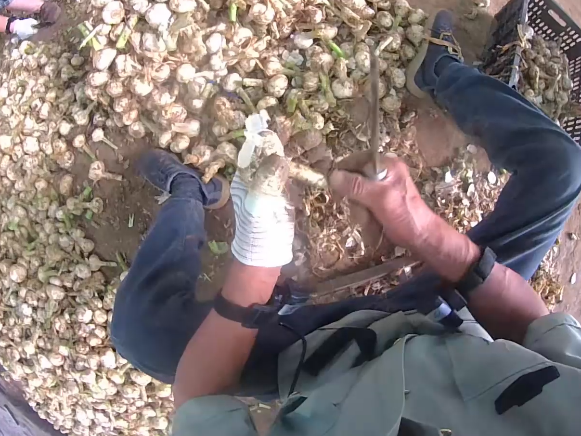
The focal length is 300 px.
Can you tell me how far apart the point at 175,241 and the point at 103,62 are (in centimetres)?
46.6

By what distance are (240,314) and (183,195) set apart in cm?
37.5

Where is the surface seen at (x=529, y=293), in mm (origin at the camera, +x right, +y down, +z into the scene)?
(297, 104, 270)

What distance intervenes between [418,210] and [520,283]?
0.174 metres

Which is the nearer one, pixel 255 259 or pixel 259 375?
pixel 255 259

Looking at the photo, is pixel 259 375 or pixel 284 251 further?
pixel 259 375

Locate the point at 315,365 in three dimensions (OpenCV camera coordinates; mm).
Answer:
(39, 226, 411)

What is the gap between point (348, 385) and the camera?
0.880 feet

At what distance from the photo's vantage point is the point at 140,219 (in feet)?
2.581

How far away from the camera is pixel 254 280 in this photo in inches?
11.81

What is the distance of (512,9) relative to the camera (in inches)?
19.30

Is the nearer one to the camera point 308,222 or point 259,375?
point 259,375

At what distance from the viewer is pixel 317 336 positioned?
421 millimetres

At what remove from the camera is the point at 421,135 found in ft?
2.222

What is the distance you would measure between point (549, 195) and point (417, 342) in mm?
293

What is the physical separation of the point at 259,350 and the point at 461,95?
2.090 feet

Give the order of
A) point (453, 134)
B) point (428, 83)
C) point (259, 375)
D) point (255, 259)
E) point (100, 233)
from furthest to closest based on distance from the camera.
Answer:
point (100, 233), point (453, 134), point (428, 83), point (259, 375), point (255, 259)

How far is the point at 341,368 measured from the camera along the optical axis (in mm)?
381

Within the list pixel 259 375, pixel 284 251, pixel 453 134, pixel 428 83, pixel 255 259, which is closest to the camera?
pixel 255 259

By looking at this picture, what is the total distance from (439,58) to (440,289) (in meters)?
0.556

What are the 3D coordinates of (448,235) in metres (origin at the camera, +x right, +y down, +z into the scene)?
(0.170, 0.023, 0.287)

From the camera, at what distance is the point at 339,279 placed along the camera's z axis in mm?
736

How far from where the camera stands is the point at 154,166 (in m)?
0.695
